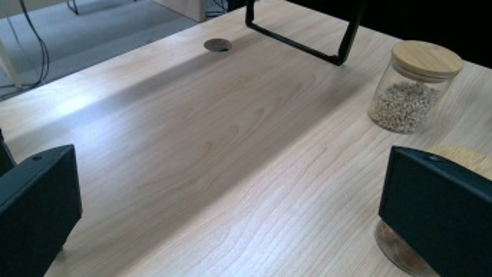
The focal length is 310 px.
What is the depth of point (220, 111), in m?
0.382
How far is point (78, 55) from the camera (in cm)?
183.1
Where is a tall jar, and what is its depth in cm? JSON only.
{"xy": [423, 68], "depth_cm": 30.5}
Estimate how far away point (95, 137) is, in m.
0.350
